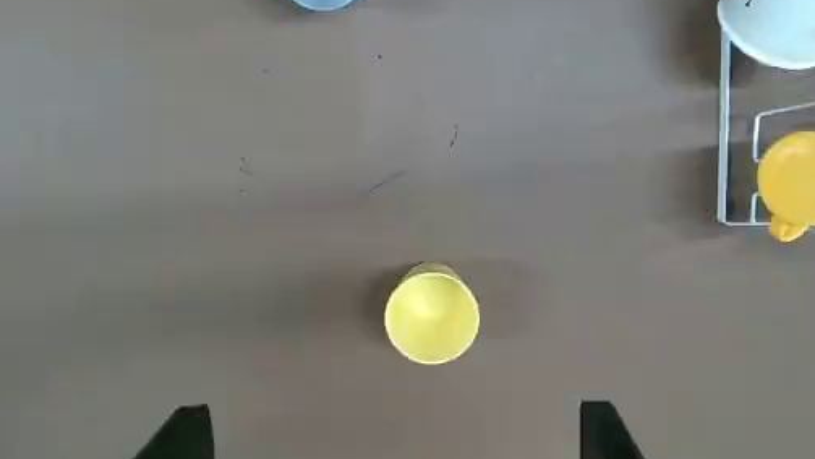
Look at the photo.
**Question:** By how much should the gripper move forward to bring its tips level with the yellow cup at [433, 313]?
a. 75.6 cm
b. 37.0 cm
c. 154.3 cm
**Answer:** b

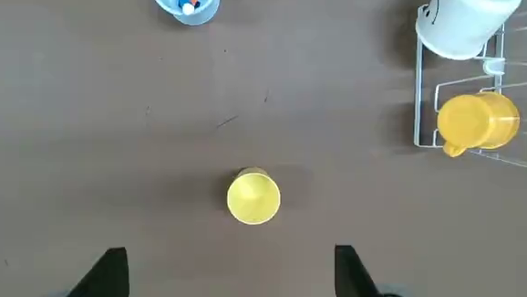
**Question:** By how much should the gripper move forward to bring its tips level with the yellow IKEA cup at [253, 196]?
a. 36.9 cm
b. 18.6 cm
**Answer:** a

